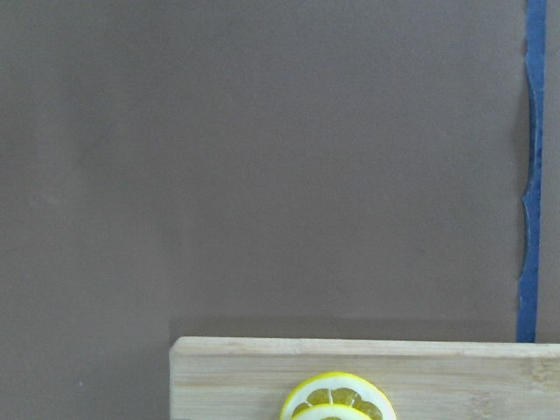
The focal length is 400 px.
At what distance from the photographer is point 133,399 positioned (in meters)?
0.22

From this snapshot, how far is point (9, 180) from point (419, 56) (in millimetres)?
229

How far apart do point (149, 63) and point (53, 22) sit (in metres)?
0.06

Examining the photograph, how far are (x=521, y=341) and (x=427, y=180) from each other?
10.0 cm

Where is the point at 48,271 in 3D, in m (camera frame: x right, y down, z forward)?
(-0.128, 0.035, 0.222)

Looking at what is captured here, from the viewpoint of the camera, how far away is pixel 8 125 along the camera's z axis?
218mm

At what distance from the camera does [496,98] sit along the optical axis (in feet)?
0.68

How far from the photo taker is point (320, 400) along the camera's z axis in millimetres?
197

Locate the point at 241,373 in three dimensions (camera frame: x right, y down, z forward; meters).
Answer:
(-0.020, 0.083, 0.205)

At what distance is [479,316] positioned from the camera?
215mm

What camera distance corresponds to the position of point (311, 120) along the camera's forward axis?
21.2cm

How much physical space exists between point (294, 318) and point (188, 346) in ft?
0.19

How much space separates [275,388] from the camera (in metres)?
0.20

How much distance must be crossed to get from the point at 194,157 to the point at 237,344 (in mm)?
101

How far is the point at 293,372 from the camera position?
0.667ft

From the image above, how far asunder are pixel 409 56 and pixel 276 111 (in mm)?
73

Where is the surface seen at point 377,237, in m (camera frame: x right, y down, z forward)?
(0.051, 0.015, 0.215)

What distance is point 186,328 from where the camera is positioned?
221 millimetres
